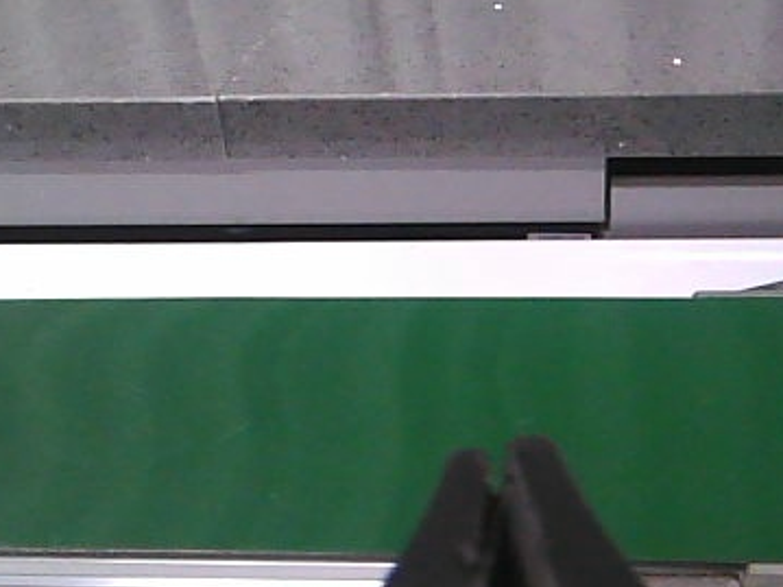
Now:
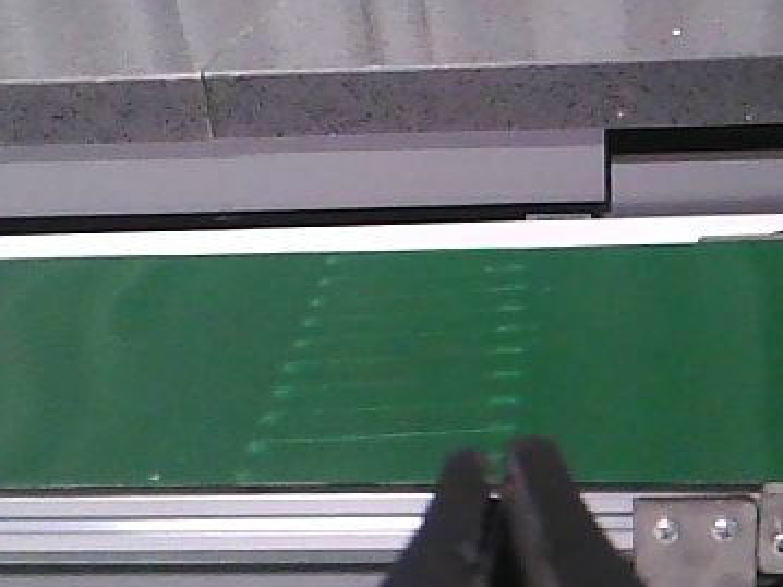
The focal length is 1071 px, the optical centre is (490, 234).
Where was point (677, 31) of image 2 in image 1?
[677, 60]
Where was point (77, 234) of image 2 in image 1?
[94, 243]
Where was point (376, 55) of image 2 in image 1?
[385, 80]
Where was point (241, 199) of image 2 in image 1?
[252, 212]
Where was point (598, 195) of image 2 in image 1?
[598, 216]
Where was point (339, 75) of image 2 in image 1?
[350, 100]
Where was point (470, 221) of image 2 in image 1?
[473, 237]
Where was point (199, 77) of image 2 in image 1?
[214, 100]
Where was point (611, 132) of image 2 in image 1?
[612, 160]
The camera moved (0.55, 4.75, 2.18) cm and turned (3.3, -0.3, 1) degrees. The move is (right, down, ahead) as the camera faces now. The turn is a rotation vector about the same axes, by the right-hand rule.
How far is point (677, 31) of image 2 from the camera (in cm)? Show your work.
In image 1: (677, 60)
Lens distortion: small
Without the rotation = (677, 60) rotated by (-3.3, 0.3, -1) degrees = (679, 119)
Shift in y = 119 - 31 = 88 px
Pixels from centre = 119 - 234 = -115 px
Depth = (focal length * move down - pixels from centre * move ahead) / shift = (1071 * 4.75 - (-115) * 2.18) / 88 = (5087.25 - (-250.7)) / 88 = 5337.95 / 88 = 60.7 cm
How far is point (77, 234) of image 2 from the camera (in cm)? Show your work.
In image 1: (94, 243)
Lens distortion: small
Without the rotation = (94, 243) rotated by (-3.3, 0.3, -1) degrees = (100, 312)
Shift in y = 312 - 234 = 78 px
Pixels from centre = 312 - 234 = 78 px
Depth = (focal length * move down - pixels from centre * move ahead) / shift = (1071 * 4.75 - 78 * 2.18) / 78 = (5087.25 - 170.04) / 78 = 4917.21 / 78 = 63.0 cm
